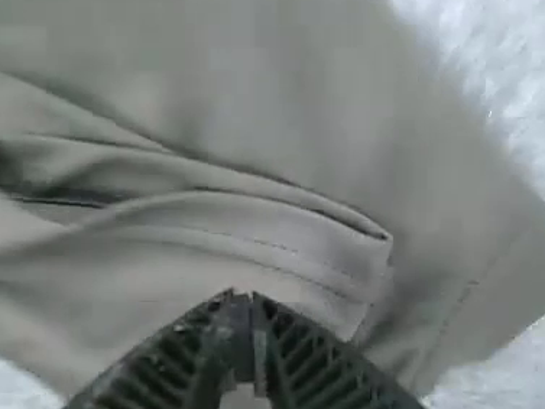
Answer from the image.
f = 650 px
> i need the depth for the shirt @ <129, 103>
Somewhere near 17.2 centimetres.
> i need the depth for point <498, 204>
Somewhere near 19.3 centimetres.
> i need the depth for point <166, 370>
Somewhere near 10.6 centimetres.
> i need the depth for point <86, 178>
Somewhere near 17.0 centimetres.
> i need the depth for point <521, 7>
Somewhere near 17.9 centimetres.
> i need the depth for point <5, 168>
Somewhere near 16.8 centimetres.
